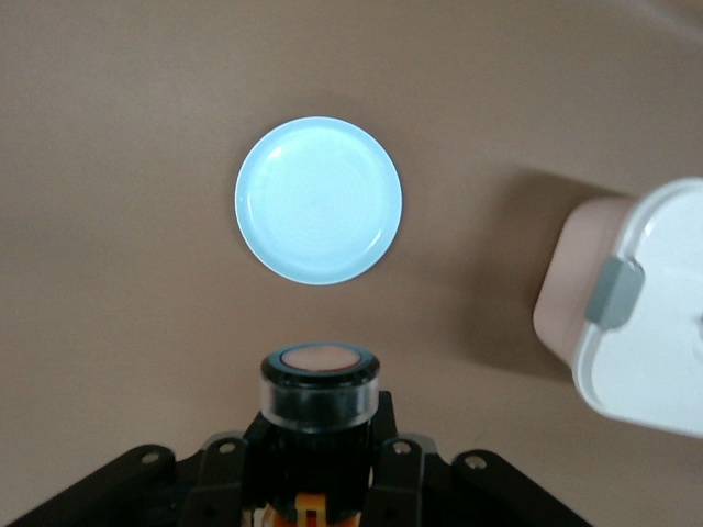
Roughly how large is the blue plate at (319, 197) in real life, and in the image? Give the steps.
Real size: about 18.5 cm
Opposite edges: (235, 200), (401, 200)
Size in the image = 401 - 235 = 166 px
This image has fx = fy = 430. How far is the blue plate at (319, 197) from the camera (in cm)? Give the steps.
Depth = focal length * real size / size in the image = 430 * 18.5 / 166 = 47.9 cm
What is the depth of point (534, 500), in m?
0.095
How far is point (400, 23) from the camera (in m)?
0.462
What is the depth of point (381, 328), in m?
0.534
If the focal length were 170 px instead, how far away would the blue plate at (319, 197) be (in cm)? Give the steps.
Depth = focal length * real size / size in the image = 170 * 18.5 / 166 = 18.9 cm
